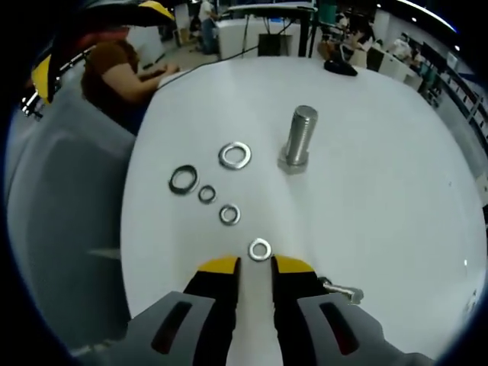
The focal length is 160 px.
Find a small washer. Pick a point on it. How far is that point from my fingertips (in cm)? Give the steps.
Where the fingertips would meet: pixel (254, 259), depth ≈ 12.5 cm
Small washer: pixel (261, 248), depth ≈ 12.8 cm
Ahead = object depth - fingertip depth = 12.8 - 12.5 = 0.3 cm
Right of the fingertips ≈ 0.5 cm
Down from the fingertips ≈ -0.9 cm
Straight-line distance = √(ahead² + right² + down²) = √(0.3² + 0.5² + (-0.9)²) = 1.1 cm
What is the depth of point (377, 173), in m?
0.16
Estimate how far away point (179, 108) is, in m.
0.23
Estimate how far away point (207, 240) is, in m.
0.13
